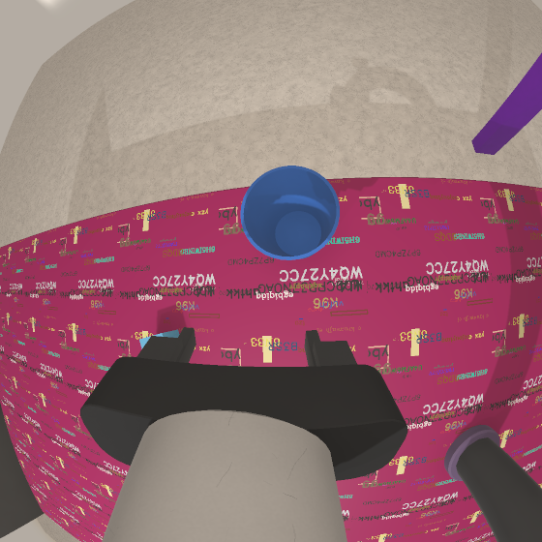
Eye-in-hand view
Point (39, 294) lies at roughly 40.5 centimeters from the camera.
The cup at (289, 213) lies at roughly 31.0 centimeters from the camera.
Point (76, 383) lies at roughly 36.4 centimeters from the camera.
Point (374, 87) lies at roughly 121.7 centimeters from the camera.
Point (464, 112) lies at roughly 109.3 centimeters from the camera.
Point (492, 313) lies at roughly 25.1 centimeters from the camera.
